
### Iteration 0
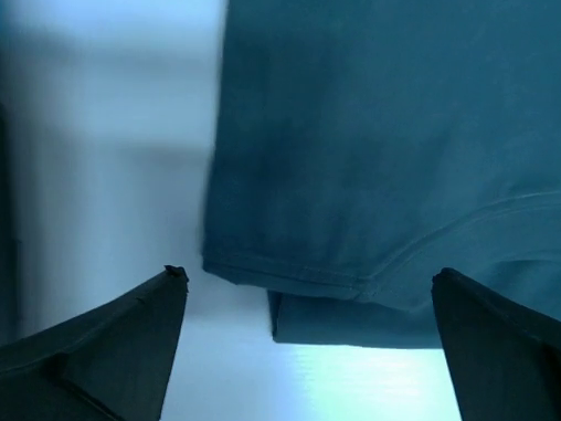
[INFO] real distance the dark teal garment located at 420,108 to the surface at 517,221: 3.1 inches
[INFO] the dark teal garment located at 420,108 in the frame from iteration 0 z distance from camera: 8.1 inches

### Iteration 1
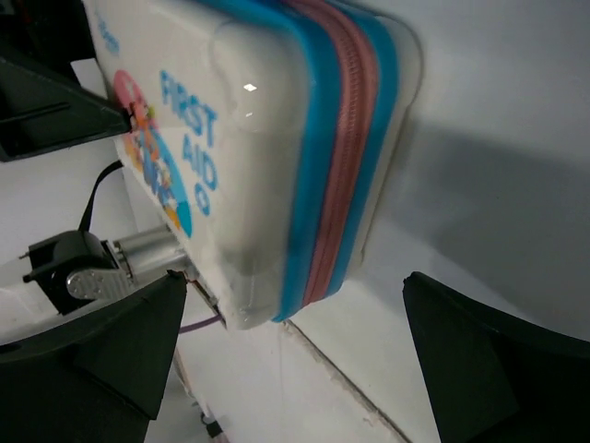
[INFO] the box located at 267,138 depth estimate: 4.7 inches
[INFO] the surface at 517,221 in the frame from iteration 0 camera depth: 8.5 inches
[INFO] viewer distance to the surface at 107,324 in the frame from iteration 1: 3.5 inches
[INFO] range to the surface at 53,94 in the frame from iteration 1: 8.6 inches
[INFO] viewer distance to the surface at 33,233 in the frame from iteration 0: 8.7 inches
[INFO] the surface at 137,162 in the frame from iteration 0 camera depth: 8.6 inches
